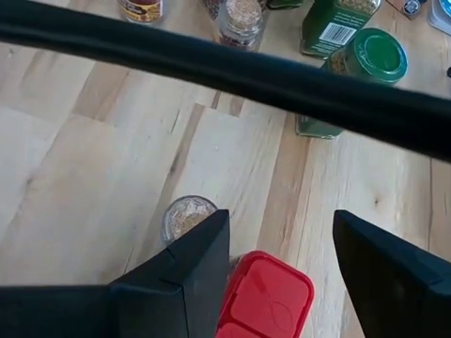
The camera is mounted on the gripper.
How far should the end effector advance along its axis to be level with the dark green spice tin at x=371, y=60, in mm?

about 125 millimetres

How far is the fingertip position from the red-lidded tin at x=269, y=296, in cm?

about 7.6 centimetres

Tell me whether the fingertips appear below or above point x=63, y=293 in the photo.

above

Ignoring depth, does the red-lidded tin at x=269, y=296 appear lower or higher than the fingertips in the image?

lower

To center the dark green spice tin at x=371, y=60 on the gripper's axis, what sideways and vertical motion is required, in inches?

2.7 inches to the right, 2.1 inches up

